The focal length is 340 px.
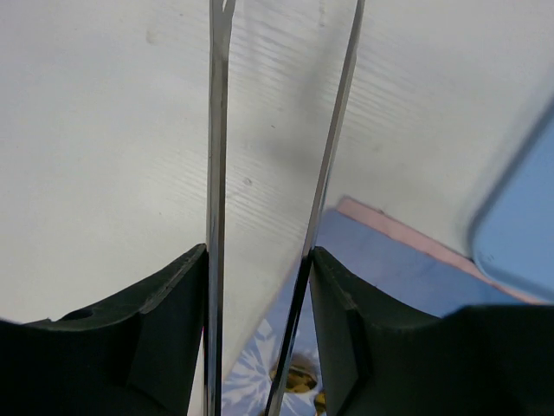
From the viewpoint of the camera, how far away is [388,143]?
22.4 centimetres

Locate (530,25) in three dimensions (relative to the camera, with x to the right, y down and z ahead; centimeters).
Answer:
(14.8, -10.8, 19.3)

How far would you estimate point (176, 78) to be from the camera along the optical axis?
0.723 feet

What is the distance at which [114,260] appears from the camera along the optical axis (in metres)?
0.27

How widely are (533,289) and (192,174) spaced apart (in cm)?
26.7

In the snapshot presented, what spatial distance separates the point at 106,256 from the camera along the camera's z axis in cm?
27.3

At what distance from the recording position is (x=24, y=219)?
0.880 feet

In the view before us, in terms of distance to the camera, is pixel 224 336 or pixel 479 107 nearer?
pixel 479 107

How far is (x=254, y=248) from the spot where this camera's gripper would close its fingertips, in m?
0.11

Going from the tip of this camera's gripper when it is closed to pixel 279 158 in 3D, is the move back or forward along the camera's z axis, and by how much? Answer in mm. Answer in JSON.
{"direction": "forward", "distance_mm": 84}

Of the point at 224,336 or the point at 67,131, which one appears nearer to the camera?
the point at 67,131

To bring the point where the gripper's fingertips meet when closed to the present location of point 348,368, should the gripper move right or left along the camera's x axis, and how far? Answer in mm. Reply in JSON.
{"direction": "right", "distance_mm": 22}

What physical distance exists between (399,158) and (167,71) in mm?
164

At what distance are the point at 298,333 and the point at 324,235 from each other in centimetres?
9.1

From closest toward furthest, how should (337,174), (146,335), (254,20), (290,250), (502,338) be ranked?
(502,338)
(146,335)
(254,20)
(337,174)
(290,250)

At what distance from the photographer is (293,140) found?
228 millimetres

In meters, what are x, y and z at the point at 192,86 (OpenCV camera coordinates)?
(-0.053, -0.083, 0.221)

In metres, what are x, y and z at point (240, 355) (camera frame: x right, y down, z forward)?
(-0.029, 0.124, 0.295)

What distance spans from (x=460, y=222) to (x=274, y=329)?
0.541ft

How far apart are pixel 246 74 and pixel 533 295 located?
264mm

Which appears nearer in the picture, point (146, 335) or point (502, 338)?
point (502, 338)

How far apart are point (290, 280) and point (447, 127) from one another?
0.15m

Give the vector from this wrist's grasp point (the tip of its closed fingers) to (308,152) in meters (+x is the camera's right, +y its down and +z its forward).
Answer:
(0.029, -0.058, 0.081)

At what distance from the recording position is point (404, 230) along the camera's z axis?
9.61 inches

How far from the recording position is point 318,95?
217 mm

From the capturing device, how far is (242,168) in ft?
0.78

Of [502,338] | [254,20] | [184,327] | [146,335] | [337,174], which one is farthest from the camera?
[337,174]
